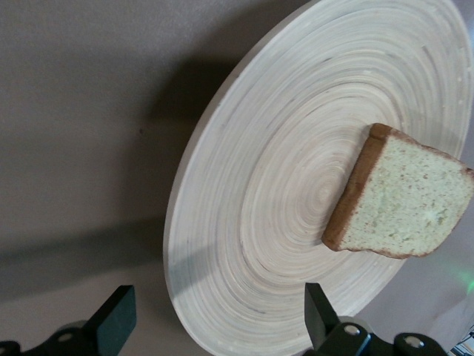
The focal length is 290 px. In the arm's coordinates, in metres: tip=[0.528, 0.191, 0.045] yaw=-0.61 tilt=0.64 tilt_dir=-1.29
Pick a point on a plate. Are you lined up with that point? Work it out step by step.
Plate: pixel (282, 215)
Going straight down, the gripper lands at: (206, 268)
Offset right in the image ≈ 0.076 m
Offset up in the image ≈ 0.001 m
Image right, in the arm's axes = (cos(yaw), sin(yaw)) = (cos(-0.61), sin(-0.61)) = (0.820, -0.573)
Image up, in the arm's axes = (-sin(yaw), cos(yaw)) = (0.573, 0.820)
Move = offset right × image right + offset up × image up = 0.076 × (0.820, -0.573) + 0.001 × (0.573, 0.820) = (0.063, -0.043) m
New position = tip + move = (0.528, 0.191) + (0.063, -0.043) = (0.591, 0.148) m
Length of the move = √(0.063² + (-0.043)²) = 0.076 m
Lined up (within 0.02 m)? 0.076 ≥ 0.02, so no
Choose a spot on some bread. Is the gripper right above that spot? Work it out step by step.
Bread: pixel (403, 200)
Going straight down, the gripper lands at: (206, 268)
Offset right in the image ≈ 0.192 m
Offset up in the image ≈ -0.008 m (as if seen from straight overhead; perspective puts the point's pixel above the landing spot)
Image right, in the arm's axes = (cos(yaw), sin(yaw)) = (cos(-0.61), sin(-0.61)) = (0.820, -0.573)
Image up, in the arm's axes = (-sin(yaw), cos(yaw)) = (0.573, 0.820)
Move = offset right × image right + offset up × image up = 0.192 × (0.820, -0.573) + (-0.008) × (0.573, 0.820) = (0.153, -0.117) m
New position = tip + move = (0.528, 0.191) + (0.153, -0.117) = (0.681, 0.074) m
Length of the move = √(0.153² + (-0.117)²) = 0.193 m
Lined up (within 0.02 m)? 0.193 ≥ 0.02, so no
